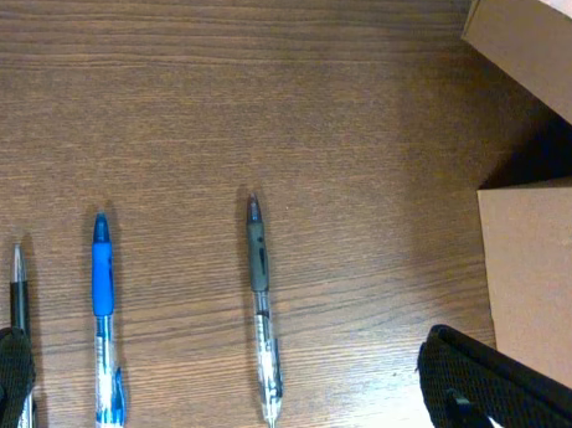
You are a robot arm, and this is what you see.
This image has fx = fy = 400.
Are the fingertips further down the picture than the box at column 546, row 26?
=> Yes.
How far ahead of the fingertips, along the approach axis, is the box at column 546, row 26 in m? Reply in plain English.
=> Still 0.146 metres.
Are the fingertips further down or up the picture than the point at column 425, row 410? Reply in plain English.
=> The fingertips are further up in the picture.
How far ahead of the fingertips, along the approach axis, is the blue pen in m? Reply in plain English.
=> Still 0.087 metres.
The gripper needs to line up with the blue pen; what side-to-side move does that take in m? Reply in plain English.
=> Just about 0.069 metres left.
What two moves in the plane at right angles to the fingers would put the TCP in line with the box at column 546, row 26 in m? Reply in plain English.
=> 0.156 metres right and 0.065 metres up.
